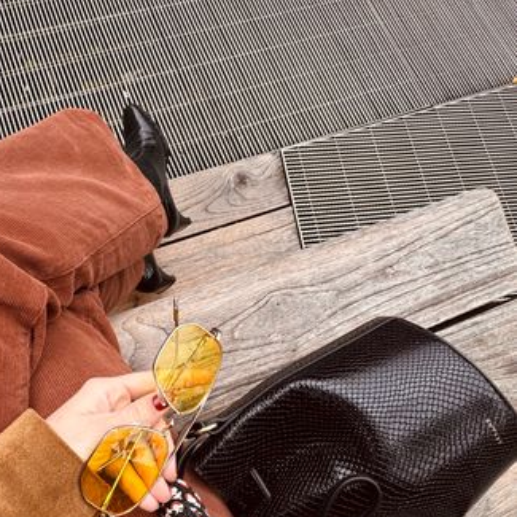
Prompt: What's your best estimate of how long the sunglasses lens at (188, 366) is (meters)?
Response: That's around 0.055 meters.

